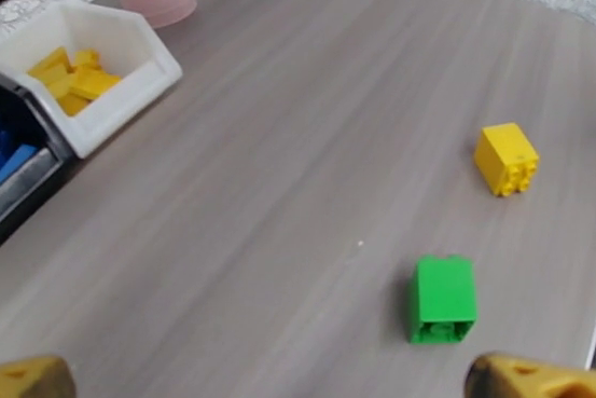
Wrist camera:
To line up with the yellow brick located at (91, 84), the gripper should sidestep left.
From the camera's view, relative to the yellow lego located at (507, 159), the blue lego located at (22, 154) is on the left.
The side of the image the green brick located at (444, 286) must move toward to reach the blue lego located at (22, 154) is the left.
Vertical direction in the photo, the green brick located at (444, 286) to the blue lego located at (22, 154): up.
the depth move for the blue lego located at (22, 154) to reach the green brick located at (444, 286), relative to the camera, is closer
Pushing the yellow brick located at (91, 84) to the green brick located at (444, 286) moves it, in depth from the camera, closer
Considering only the image's vertical axis, the way the yellow brick located at (91, 84) lies from the green brick located at (444, 286) is up.
